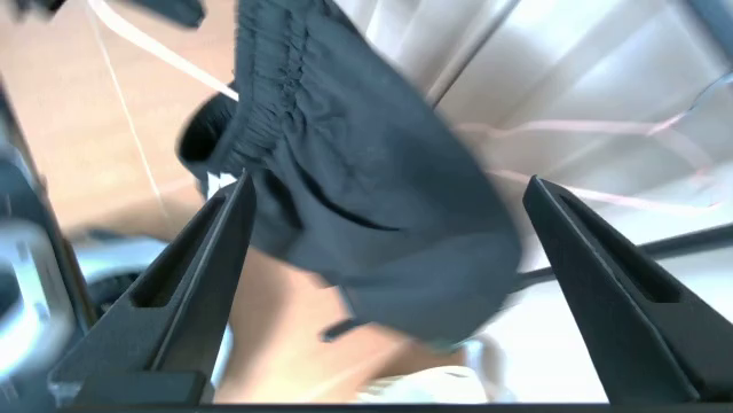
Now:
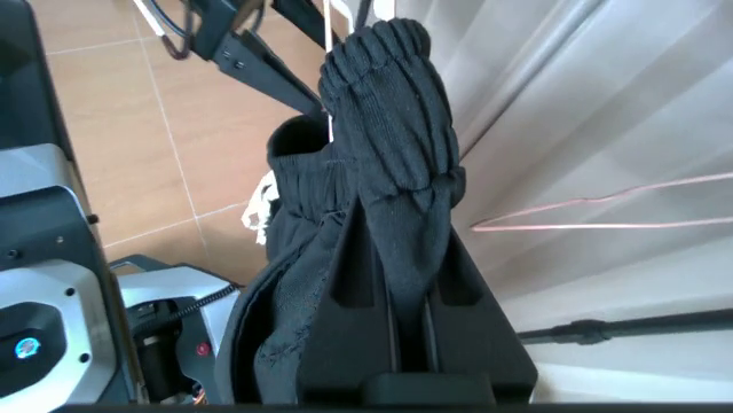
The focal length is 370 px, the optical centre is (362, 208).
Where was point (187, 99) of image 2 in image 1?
[141, 67]
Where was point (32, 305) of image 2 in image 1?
out of view
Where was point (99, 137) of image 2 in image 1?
[46, 107]
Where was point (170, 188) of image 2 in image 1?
[127, 160]
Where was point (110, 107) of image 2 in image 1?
[56, 75]
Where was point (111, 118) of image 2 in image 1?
[58, 87]
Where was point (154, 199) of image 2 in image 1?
[110, 171]
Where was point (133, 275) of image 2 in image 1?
[90, 246]
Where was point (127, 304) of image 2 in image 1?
[87, 276]
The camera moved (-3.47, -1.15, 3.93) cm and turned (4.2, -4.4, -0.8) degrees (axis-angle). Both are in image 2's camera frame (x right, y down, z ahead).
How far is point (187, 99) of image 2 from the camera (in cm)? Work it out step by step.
In image 1: (141, 67)
Lens distortion: small
With the camera's turn undone = (141, 67) rotated by (-4.2, 4.4, 0.8) degrees = (184, 100)
Shift in x = 184 − 187 = -3 px, too small to triangulate
Depth by eye ≈ 142.8 cm
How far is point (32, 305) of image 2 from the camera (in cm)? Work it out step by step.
In image 1: out of view, so can't triangulate
Depth by eye ≈ 32.0 cm
